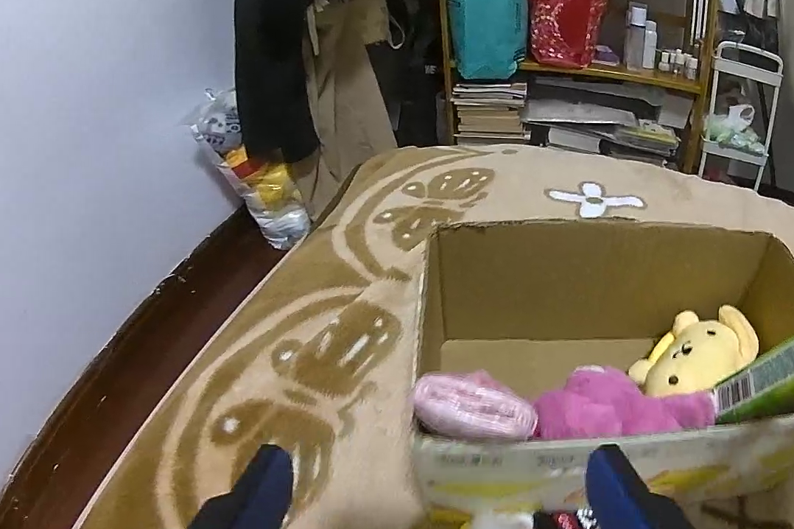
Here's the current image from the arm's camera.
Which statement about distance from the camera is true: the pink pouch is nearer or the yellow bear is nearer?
the pink pouch is nearer
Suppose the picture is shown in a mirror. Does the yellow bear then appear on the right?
no
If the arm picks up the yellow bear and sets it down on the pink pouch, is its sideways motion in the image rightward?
no
